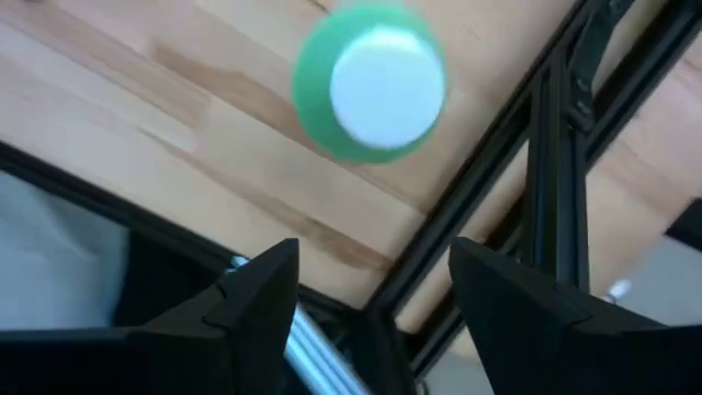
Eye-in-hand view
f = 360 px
Using the green paint bottle at (371,85) as the baseline, is the black frame rail at (548,143) farther from the camera or closer to it?
Answer: farther
Suppose the gripper slides to the right. Is it moving away from the black frame rail at (548,143)? Yes or no?
Answer: no
To reach the green paint bottle at (371,85), does the black frame rail at (548,143) need to go left or right, judging by the image?
Answer: left
up or down in the image to move the gripper away from the black frame rail at (548,143)?
Answer: down
